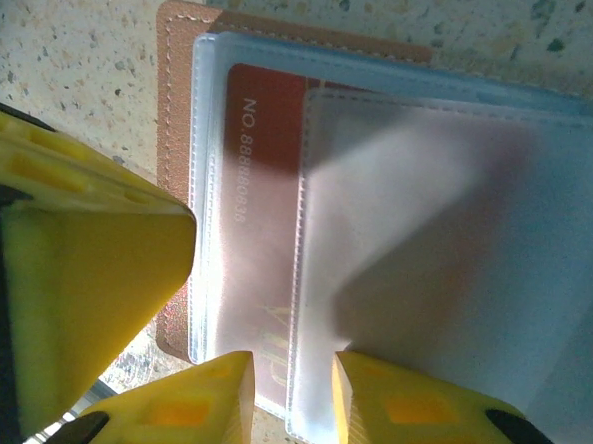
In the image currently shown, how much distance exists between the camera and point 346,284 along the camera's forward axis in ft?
0.27

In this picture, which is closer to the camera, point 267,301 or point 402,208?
point 402,208

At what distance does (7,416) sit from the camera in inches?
1.95

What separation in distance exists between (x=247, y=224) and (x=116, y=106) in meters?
0.05

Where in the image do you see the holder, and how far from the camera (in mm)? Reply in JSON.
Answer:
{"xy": [174, 112], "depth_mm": 101}

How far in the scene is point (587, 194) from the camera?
0.06m

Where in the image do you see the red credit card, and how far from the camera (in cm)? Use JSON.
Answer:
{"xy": [262, 132], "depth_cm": 8.2}

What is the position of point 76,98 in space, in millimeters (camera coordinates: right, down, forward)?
(-65, -36, 114)

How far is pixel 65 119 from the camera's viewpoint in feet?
0.39

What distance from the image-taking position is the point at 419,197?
7.0cm

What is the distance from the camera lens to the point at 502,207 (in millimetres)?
66

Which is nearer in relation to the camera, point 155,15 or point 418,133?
point 418,133

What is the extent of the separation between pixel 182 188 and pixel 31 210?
0.07 m

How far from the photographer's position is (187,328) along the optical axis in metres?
0.12

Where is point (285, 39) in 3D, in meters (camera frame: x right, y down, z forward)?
(-0.002, -0.038, 0.082)

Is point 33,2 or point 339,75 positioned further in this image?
point 33,2

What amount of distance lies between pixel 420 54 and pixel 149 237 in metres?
0.06

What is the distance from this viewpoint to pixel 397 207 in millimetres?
72

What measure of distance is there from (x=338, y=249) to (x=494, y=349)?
0.04 metres
